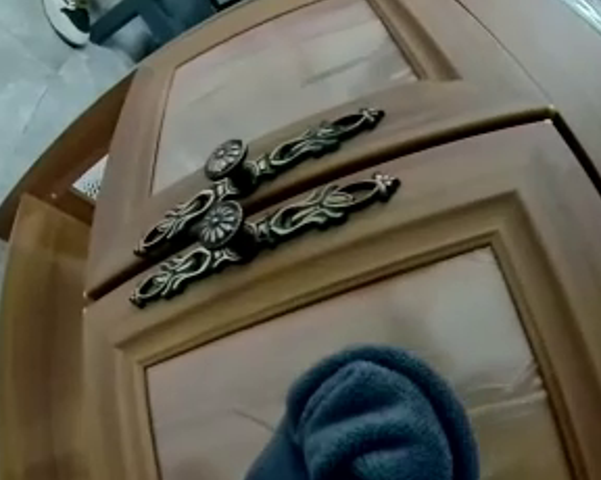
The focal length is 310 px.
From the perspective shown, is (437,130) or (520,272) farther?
(437,130)

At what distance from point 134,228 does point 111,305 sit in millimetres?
47

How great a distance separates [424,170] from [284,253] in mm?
69

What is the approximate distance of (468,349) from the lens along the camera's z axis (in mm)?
95

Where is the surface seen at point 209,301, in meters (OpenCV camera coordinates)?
(-0.042, 0.027, 0.148)

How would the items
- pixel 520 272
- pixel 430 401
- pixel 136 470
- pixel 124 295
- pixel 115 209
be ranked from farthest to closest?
pixel 115 209 > pixel 124 295 > pixel 136 470 > pixel 520 272 > pixel 430 401

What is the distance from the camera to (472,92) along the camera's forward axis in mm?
144

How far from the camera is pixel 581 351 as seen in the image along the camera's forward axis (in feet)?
0.240

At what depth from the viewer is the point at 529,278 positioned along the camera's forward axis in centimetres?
9.5

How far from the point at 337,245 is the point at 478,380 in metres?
0.077

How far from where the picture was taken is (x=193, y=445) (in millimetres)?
126

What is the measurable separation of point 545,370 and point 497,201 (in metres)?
0.069

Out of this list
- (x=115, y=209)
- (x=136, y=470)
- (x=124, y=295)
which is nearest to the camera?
(x=136, y=470)

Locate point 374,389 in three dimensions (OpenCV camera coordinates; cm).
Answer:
(1.8, 3.8, 7.3)

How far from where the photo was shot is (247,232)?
150 mm

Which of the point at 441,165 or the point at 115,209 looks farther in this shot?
the point at 115,209

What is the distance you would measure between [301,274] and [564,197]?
11.3 centimetres

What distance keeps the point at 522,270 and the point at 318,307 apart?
0.270 feet

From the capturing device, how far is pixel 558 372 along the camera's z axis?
7.5 centimetres

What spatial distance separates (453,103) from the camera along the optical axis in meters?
0.144

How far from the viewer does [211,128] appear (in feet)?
0.735

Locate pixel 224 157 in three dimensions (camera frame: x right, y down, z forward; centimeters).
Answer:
(-3.5, -3.8, 15.4)
